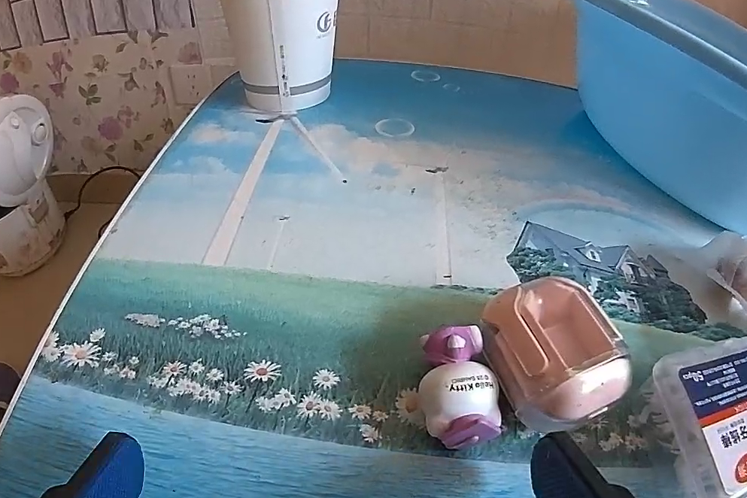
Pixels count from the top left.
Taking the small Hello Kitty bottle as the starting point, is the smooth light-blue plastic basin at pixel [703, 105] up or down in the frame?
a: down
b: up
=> b
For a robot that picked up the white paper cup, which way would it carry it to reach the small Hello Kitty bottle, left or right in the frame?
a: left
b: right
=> b
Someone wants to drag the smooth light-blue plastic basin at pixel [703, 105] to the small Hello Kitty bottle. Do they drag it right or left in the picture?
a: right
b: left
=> b
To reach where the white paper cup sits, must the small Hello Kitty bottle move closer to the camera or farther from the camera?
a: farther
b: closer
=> a
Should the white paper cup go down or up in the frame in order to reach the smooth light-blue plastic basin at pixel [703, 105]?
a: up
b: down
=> b
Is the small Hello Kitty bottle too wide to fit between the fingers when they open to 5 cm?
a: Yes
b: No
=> b
